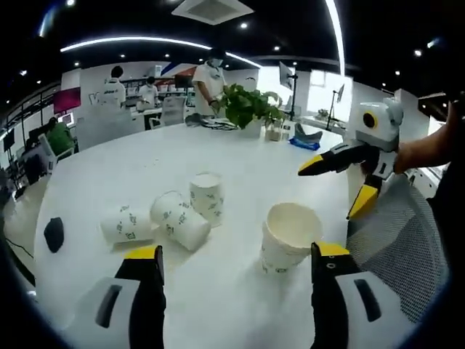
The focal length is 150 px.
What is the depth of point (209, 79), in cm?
155.3
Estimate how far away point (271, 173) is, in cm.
48.1
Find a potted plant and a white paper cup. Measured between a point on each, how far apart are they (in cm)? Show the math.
Potted plant: at (248, 109), depth ≈ 75.1 cm
White paper cup: at (207, 194), depth ≈ 24.1 cm
Gap in the image plane ≈ 38.5 cm
Depth gap = 75.1 − 24.1 = 51.0 cm
Straight-line distance = √(gap in the image plane² + depth gap²) = √(38.5² + 51.0²) = 63.9 cm
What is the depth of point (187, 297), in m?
0.147
